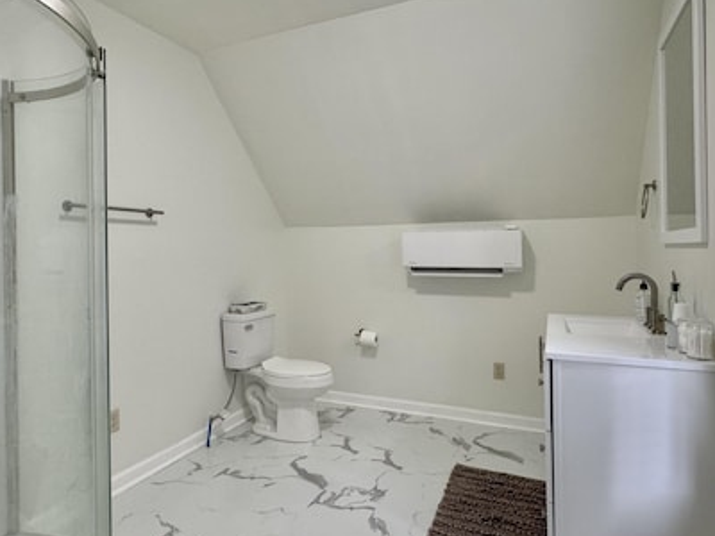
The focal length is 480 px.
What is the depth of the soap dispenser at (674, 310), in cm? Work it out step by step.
Edges: (675, 271), (671, 349)
Actual size ≈ 24.9 cm
Apparent size = √((675 − 671)² + (349 − 271)²) = 78 px
Distance = focal length × actual size / apparent size = 480 × 24.9 / 78 = 153.2 cm
